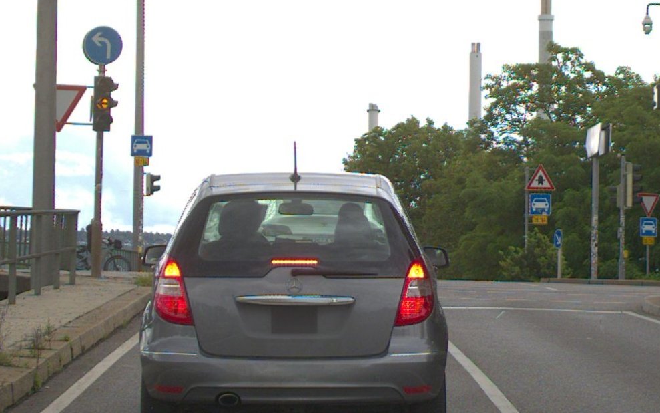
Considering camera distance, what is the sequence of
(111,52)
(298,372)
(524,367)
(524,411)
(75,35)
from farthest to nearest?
1. (111,52)
2. (75,35)
3. (524,367)
4. (524,411)
5. (298,372)

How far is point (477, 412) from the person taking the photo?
15093 millimetres

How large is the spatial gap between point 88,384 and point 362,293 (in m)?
4.80

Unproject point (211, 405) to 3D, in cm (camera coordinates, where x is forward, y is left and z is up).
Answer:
(1235, 64, -107)

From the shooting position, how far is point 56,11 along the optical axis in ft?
104

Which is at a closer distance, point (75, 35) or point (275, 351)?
point (275, 351)

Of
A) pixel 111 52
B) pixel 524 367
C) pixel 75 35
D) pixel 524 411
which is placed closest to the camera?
pixel 524 411

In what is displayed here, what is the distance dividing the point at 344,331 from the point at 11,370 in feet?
13.3

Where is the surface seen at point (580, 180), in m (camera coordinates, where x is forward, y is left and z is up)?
(79.00, -8.66, 0.88)

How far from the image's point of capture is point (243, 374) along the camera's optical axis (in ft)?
40.3

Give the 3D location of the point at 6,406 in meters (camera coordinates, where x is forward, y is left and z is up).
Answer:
(13.98, 1.97, -1.21)

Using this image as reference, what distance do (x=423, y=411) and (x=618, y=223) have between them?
52.5 metres

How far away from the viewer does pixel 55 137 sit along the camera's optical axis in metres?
31.8

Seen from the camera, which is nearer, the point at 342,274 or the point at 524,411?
the point at 342,274

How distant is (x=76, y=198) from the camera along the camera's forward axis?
31763mm

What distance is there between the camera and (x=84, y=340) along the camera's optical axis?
730 inches

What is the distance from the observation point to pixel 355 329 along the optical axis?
1234 centimetres

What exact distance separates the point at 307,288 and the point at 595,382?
583 cm

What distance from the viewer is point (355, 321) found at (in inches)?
490

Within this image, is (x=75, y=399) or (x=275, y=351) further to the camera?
(x=75, y=399)

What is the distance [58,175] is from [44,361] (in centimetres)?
1585

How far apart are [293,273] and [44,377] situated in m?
3.75

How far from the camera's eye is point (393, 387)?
12.3 meters
